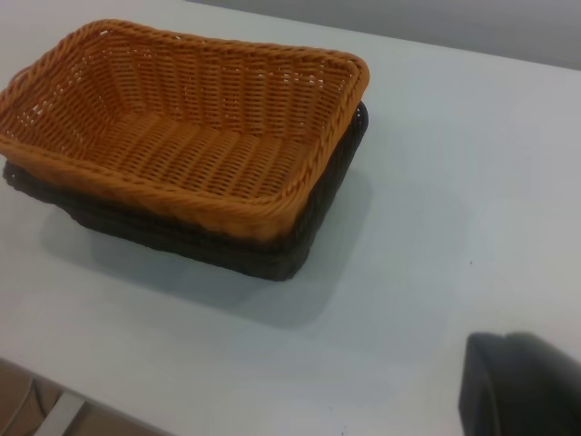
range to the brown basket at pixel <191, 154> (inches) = 20.2
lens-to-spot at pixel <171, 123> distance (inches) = 21.4
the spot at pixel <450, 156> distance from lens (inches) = 20.6
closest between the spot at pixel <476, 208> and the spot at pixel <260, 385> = spot at pixel <260, 385>
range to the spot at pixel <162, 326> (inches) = 16.9
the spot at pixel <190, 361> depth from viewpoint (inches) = 16.1
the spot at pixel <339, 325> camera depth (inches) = 16.5
